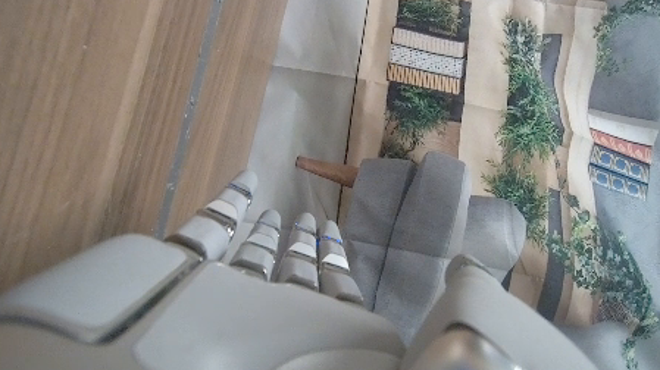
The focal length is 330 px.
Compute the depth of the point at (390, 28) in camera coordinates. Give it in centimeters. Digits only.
57
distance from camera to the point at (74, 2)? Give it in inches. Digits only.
6
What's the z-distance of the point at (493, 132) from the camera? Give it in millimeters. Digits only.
537
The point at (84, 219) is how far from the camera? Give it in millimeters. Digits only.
189
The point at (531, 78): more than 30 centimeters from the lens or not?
yes
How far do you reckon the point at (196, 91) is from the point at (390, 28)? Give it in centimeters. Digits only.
39
